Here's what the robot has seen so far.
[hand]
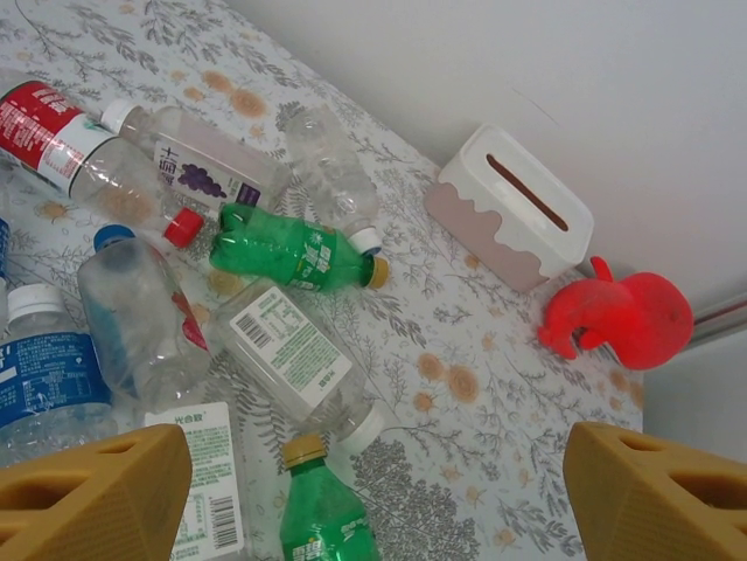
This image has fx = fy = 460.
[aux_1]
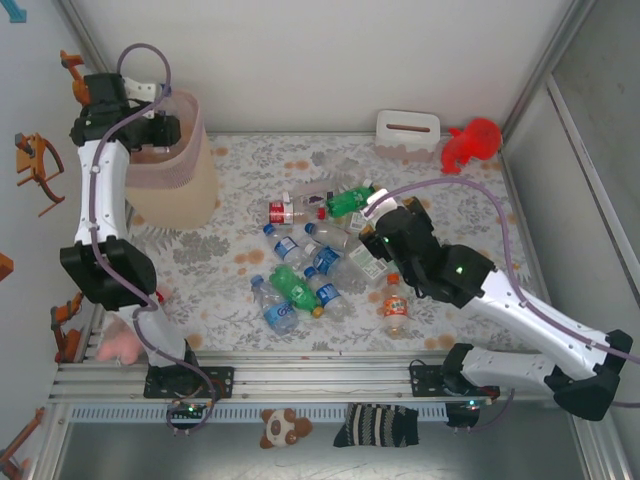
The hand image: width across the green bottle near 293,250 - 58mm
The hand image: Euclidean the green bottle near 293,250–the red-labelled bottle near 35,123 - 204mm
